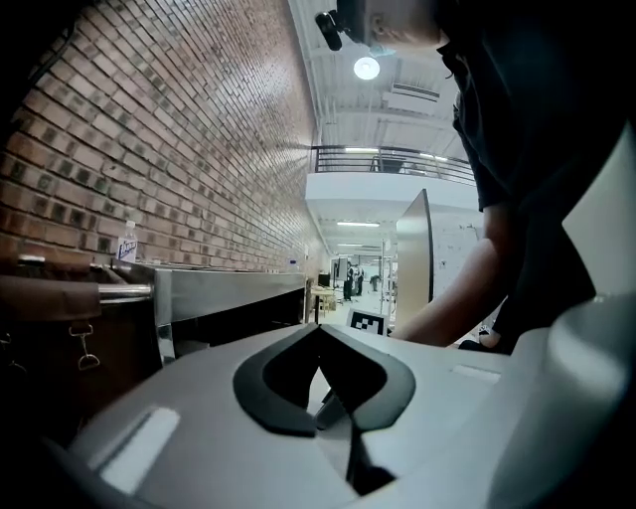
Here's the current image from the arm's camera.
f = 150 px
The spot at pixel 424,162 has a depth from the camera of 2.8 meters.
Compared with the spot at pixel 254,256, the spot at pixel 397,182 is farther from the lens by 1.4 meters.
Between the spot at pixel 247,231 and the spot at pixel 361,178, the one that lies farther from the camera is the spot at pixel 361,178.
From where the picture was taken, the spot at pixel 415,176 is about 2.6 meters away.
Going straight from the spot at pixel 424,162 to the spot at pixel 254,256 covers 4.1 meters.
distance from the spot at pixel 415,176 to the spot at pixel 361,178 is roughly 1.2 meters
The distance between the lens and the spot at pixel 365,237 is 5.1 meters.
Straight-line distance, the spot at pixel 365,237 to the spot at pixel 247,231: 4.6 meters.
